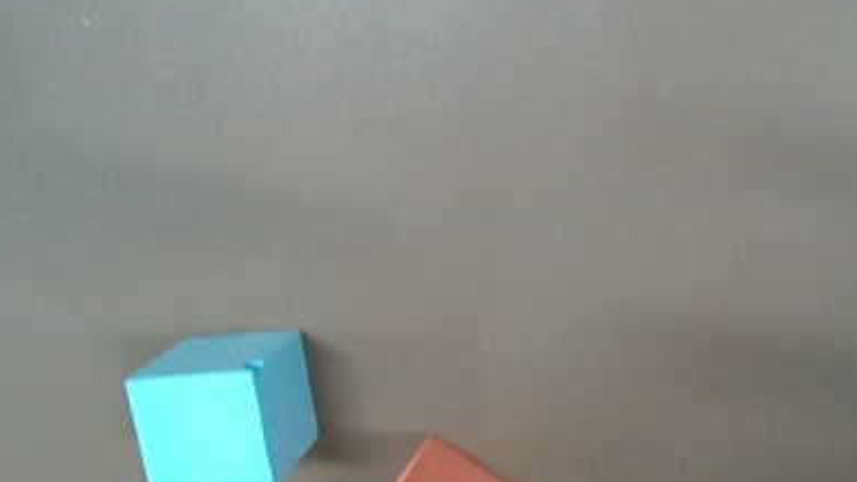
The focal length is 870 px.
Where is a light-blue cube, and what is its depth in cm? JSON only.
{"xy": [224, 411], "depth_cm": 38.7}
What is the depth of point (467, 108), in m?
0.400
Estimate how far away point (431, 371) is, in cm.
43.5
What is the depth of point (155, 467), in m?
0.397
